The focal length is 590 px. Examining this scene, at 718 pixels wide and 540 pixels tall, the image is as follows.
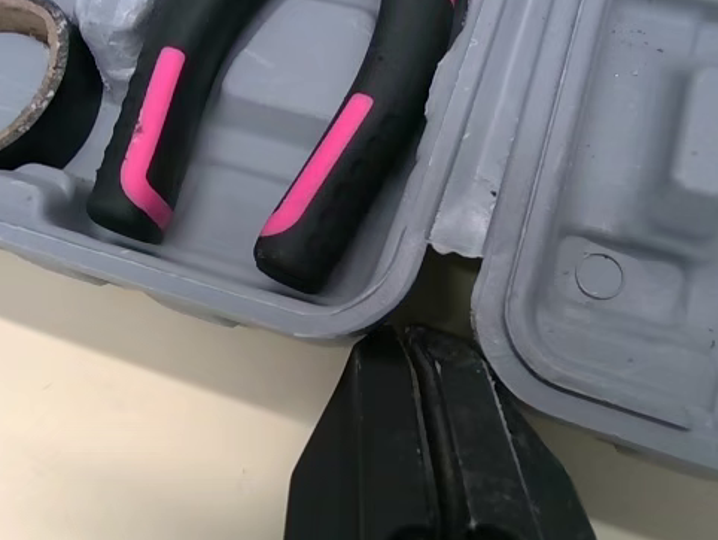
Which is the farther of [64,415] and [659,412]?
[64,415]

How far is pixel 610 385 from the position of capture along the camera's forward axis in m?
0.073

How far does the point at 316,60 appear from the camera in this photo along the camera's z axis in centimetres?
10.7

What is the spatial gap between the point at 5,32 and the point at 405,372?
104 mm

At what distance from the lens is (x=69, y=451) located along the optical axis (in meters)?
0.100

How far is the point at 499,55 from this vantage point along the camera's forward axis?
89mm

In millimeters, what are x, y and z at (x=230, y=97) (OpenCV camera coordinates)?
(-23, -31, 106)

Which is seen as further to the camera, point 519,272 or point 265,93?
point 265,93

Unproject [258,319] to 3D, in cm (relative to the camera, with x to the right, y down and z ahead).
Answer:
(-1.4, 0.7, 8.1)

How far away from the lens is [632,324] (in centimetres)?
8.5

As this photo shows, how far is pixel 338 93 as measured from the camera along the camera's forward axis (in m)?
0.103

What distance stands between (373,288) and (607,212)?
0.130 feet

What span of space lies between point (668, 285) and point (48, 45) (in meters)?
0.118

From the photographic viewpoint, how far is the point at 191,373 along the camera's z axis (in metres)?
0.101

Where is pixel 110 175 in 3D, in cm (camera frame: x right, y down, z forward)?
(-3.9, -1.5, 9.2)

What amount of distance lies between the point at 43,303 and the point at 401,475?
83 millimetres

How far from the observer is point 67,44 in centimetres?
10.4

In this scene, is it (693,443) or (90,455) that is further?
(90,455)

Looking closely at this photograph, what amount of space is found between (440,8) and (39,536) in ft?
0.367

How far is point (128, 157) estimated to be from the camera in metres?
0.092

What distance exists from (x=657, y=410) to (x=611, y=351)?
0.037 ft
